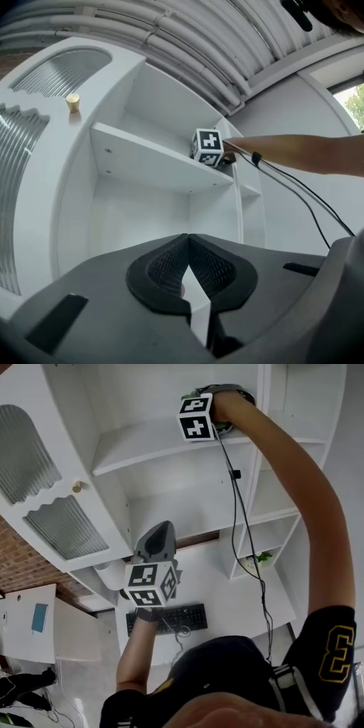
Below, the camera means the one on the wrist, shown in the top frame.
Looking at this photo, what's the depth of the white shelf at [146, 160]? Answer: Around 22.7 centimeters.
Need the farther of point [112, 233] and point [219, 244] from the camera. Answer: Point [112, 233].
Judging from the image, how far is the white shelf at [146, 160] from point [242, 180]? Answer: Estimated: 57.8 centimeters.
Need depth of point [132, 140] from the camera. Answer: I'd estimate 16.8 centimeters.
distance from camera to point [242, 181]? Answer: Close to 59.9 centimeters.
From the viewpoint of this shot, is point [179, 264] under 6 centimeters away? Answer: no
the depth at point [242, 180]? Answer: The depth is 59.6 centimeters.
